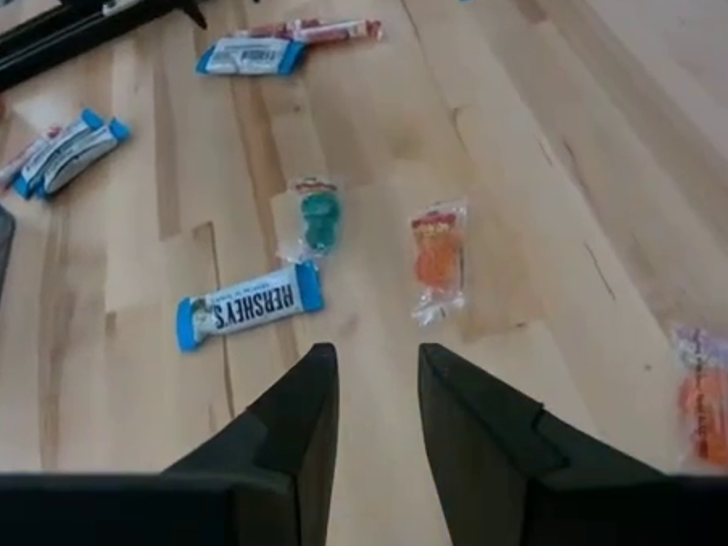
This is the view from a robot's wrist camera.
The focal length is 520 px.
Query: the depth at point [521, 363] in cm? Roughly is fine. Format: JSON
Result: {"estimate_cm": 26}
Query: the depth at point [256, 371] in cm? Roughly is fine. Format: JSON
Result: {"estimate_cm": 30}
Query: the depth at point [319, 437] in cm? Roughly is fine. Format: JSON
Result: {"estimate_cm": 7}
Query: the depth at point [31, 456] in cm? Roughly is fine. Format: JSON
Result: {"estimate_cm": 31}
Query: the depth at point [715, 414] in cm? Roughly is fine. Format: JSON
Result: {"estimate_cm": 22}
